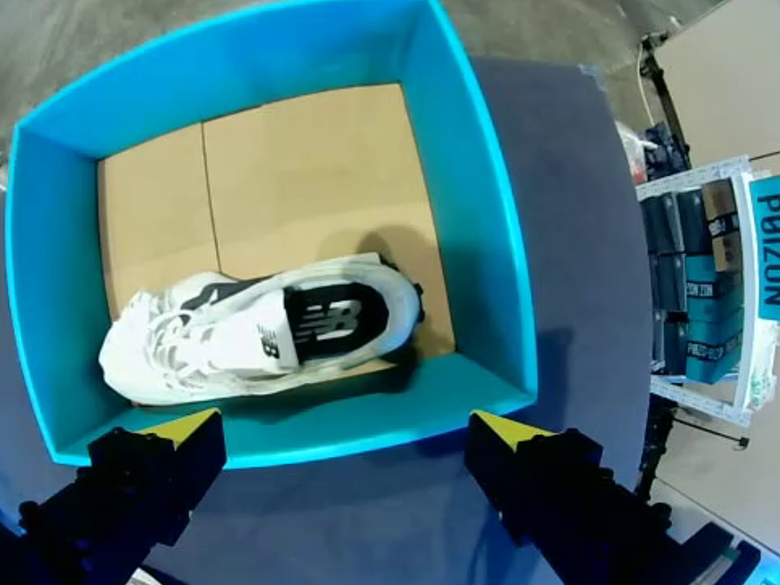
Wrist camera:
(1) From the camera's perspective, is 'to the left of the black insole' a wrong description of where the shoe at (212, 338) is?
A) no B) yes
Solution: A) no
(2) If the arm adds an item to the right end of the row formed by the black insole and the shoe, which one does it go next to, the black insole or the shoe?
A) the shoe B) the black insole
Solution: B) the black insole
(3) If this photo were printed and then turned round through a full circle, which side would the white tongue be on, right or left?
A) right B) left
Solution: B) left
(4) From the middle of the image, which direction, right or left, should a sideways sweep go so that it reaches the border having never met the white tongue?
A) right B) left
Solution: A) right
